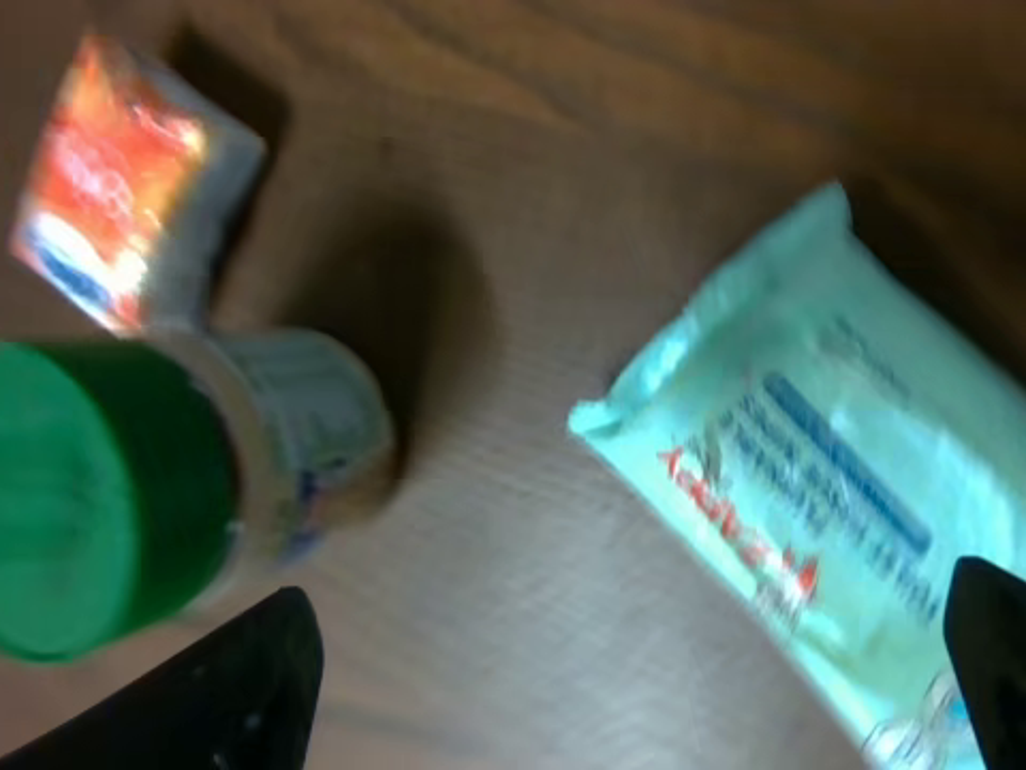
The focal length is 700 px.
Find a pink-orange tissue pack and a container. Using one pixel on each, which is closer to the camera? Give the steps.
Pink-orange tissue pack: at (146, 159), depth ≈ 19.1 cm
Container: at (157, 463), depth ≈ 13.4 cm
Comparison: 13.4 < 19.1
Answer: container
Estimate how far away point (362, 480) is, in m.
0.184
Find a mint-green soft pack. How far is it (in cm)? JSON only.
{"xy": [845, 458], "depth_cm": 14.5}
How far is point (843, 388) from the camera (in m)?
0.144
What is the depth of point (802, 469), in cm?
14.7
